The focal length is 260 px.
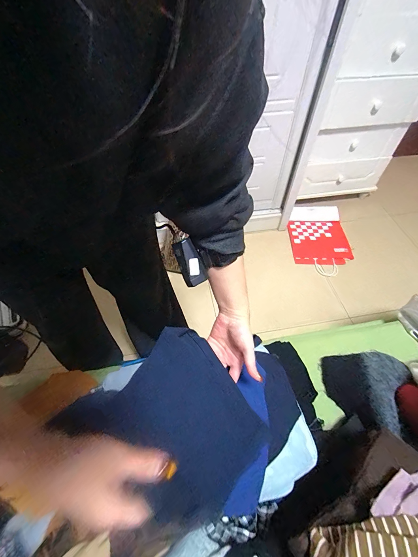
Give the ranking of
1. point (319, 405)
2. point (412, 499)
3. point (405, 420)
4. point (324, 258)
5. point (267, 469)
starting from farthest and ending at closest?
point (324, 258), point (319, 405), point (405, 420), point (267, 469), point (412, 499)

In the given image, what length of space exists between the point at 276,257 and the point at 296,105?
0.692 m

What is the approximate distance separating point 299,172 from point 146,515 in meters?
1.270

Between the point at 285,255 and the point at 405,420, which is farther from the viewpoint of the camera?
the point at 285,255

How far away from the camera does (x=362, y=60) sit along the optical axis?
1.043 meters

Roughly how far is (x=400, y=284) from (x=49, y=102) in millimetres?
1503

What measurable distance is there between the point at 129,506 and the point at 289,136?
1272 millimetres

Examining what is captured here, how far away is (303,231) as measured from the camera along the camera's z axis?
4.666 ft

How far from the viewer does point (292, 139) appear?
1118 mm

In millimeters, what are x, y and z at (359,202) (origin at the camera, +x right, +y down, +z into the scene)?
(958, -484, 1663)

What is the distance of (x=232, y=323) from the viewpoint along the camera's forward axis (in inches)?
17.41

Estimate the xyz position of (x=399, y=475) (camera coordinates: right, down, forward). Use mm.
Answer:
(247, 255, 338)

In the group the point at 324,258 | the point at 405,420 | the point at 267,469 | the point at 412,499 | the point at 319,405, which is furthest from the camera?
the point at 324,258

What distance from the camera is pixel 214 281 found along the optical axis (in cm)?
42.5

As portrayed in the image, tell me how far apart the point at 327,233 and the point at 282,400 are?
115.7cm

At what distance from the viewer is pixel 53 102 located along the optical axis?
0.317 metres

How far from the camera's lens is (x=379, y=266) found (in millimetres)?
1386

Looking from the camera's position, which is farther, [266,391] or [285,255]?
[285,255]

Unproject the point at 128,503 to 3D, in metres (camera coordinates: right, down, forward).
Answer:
(-0.067, 0.188, 0.218)

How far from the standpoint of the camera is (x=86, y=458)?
0.220 metres

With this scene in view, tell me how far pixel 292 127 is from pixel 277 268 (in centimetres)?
65.6

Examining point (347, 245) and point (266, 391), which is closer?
point (266, 391)

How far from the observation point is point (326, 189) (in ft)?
4.795
